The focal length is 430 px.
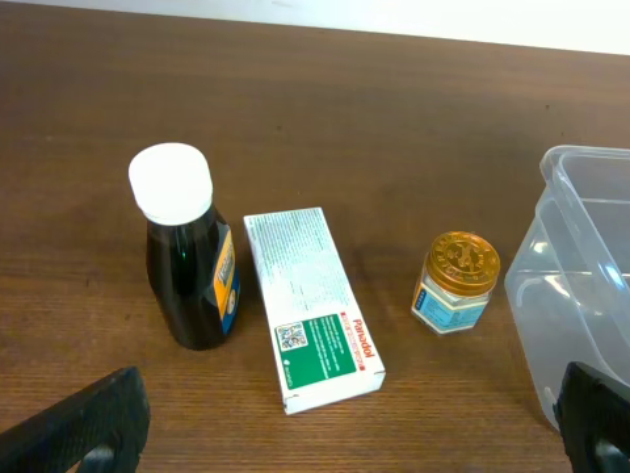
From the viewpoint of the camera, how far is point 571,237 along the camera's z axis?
0.182 m

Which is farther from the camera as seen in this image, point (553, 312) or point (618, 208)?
point (618, 208)

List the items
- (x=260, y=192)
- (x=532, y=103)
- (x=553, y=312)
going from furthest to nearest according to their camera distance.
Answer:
1. (x=532, y=103)
2. (x=260, y=192)
3. (x=553, y=312)

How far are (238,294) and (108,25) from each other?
0.441m

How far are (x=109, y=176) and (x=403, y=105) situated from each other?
279 millimetres

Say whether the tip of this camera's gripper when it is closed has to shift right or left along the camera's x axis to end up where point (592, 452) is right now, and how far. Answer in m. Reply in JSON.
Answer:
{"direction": "right", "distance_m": 0.046}

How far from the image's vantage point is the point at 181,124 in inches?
15.42

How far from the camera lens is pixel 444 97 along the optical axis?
0.448 metres

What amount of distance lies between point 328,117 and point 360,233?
15.4 cm

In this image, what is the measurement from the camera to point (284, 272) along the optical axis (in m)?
0.243

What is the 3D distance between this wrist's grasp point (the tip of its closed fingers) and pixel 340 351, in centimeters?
12.0

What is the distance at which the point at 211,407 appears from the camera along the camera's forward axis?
21.9cm

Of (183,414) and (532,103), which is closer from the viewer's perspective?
(183,414)

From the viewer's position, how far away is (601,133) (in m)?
0.415

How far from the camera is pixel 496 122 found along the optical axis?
16.51 inches

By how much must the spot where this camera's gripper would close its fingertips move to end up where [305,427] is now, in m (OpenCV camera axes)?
(-0.013, 0.061, 0.118)

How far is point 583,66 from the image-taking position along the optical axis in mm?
528

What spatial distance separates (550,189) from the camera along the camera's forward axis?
0.672 ft

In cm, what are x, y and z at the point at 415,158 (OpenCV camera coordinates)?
(8.9, -6.9, 37.1)

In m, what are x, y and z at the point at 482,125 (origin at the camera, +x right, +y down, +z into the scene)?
(0.168, -0.112, 0.414)

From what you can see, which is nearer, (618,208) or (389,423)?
(389,423)

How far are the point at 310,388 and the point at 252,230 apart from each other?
10.5 cm

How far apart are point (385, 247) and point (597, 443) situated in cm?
22.3

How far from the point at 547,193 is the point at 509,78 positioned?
0.338m

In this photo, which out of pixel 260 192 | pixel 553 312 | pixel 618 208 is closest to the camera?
pixel 553 312

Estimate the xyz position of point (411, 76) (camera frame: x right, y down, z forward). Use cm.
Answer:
(11.0, -18.2, 47.7)

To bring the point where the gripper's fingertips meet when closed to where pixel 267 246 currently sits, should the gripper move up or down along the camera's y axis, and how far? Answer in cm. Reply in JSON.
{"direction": "up", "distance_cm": 2.8}
